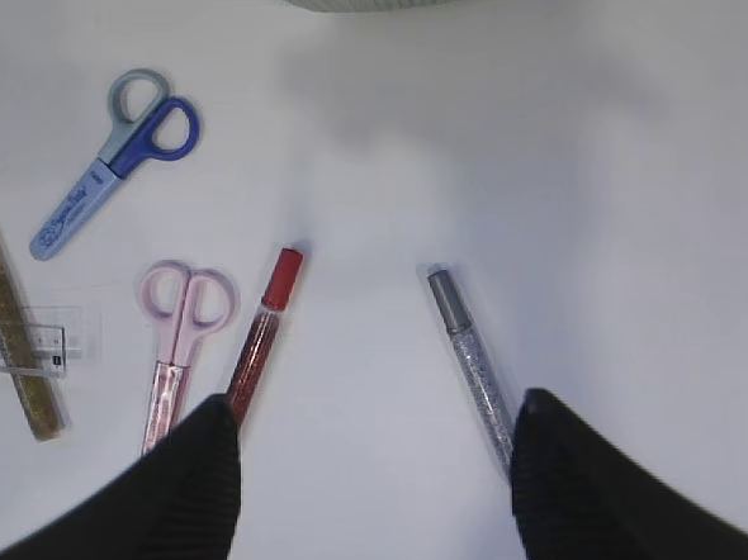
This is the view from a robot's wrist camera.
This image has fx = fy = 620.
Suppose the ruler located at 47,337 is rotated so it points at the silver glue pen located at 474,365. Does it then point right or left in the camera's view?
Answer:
right
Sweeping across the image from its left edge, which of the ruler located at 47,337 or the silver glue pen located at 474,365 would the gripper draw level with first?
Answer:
the ruler
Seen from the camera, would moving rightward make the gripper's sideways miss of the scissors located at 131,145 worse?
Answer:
yes
